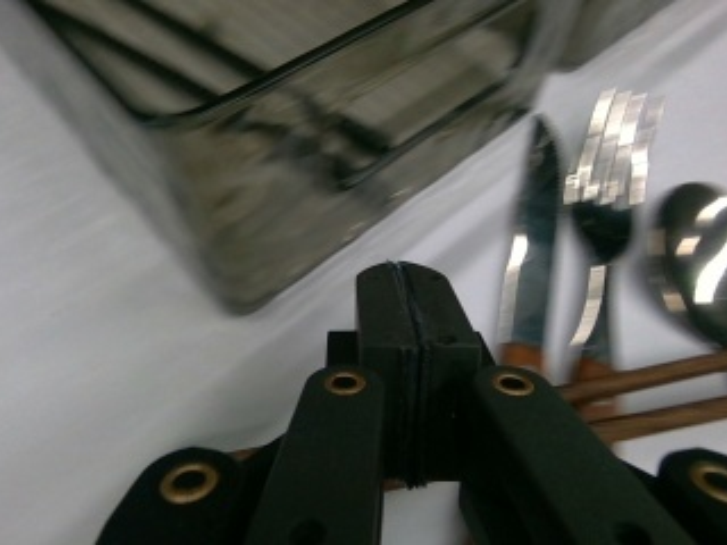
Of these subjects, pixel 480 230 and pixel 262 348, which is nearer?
pixel 262 348

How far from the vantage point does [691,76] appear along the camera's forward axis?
21.7cm

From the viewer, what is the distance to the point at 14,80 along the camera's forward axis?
0.658 ft

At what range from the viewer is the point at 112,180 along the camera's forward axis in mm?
174

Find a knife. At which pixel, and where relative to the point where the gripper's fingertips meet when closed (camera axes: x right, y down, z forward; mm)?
(535,244), offset (50, -17, 52)

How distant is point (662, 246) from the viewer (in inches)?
5.95

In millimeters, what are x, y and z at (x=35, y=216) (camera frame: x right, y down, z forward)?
(-113, -19, 166)

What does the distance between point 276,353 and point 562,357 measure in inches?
3.34

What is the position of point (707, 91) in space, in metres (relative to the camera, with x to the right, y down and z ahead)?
(0.148, -0.078, 0.213)

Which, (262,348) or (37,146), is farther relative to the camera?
(37,146)

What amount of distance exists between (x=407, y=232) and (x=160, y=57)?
0.136 meters

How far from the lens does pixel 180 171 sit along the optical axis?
0.093m

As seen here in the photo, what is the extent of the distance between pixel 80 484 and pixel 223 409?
3.9 centimetres

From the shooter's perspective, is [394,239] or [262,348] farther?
[394,239]

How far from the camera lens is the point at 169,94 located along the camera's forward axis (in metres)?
0.198

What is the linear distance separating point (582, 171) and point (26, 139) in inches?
8.30

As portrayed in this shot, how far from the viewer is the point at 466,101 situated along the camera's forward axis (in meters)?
0.155

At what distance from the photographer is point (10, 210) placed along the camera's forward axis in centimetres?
16.8
